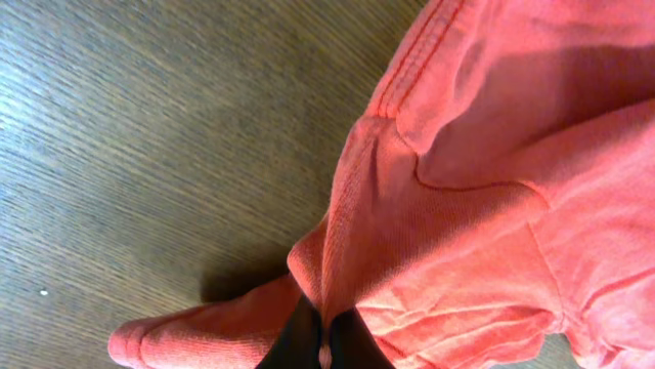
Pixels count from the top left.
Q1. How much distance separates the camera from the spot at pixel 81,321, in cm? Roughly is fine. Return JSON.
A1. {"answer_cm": 14}

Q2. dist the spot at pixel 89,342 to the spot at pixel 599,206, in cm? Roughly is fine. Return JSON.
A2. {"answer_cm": 25}

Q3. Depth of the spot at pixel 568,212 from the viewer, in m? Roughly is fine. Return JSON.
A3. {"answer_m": 0.16}

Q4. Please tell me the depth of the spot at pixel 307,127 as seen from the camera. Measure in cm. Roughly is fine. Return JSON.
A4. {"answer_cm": 13}

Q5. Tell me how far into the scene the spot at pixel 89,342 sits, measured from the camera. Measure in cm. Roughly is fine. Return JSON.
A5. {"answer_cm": 15}

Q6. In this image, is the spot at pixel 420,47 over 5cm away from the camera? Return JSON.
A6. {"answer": true}

